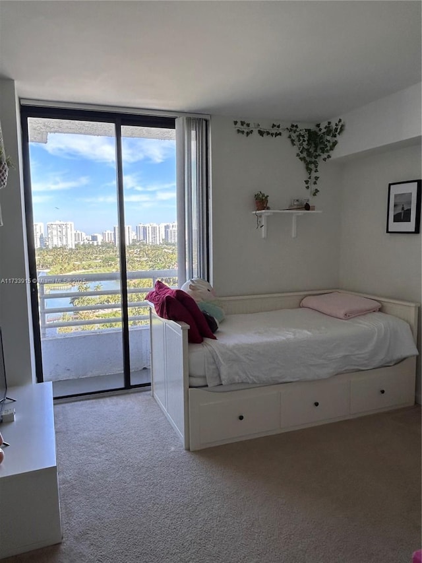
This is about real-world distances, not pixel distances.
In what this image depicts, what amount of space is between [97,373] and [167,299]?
146 cm

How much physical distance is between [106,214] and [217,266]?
1.07 m

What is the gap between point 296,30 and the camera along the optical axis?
2025 mm

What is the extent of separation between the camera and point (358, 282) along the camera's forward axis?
3867 millimetres

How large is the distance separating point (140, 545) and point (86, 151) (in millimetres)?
2869

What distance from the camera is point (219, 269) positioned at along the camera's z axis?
366 cm

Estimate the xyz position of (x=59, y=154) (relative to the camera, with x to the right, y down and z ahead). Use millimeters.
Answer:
(-1241, -1038, 3297)

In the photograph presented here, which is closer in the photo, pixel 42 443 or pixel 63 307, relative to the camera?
pixel 42 443

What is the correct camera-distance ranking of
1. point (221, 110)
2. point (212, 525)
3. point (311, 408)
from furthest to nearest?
1. point (221, 110)
2. point (311, 408)
3. point (212, 525)

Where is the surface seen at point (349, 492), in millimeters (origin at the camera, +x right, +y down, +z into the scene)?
(737, 1121, 2137)

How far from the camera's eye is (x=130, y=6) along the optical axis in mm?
1784

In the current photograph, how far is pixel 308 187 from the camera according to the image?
3889 mm

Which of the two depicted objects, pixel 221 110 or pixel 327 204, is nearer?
pixel 221 110

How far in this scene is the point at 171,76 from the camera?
2.62 meters

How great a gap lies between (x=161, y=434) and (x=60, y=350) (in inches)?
52.1

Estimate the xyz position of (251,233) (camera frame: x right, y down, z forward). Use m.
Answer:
(0.38, -0.44, 3.75)

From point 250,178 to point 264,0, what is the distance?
6.41ft

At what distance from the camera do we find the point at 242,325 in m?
3.18

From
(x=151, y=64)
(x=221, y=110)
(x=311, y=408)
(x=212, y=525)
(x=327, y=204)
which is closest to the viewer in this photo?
(x=212, y=525)

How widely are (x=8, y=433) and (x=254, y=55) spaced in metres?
2.48

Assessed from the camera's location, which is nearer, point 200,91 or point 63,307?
point 200,91

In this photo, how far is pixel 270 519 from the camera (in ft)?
6.39

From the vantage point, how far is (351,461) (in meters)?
2.43
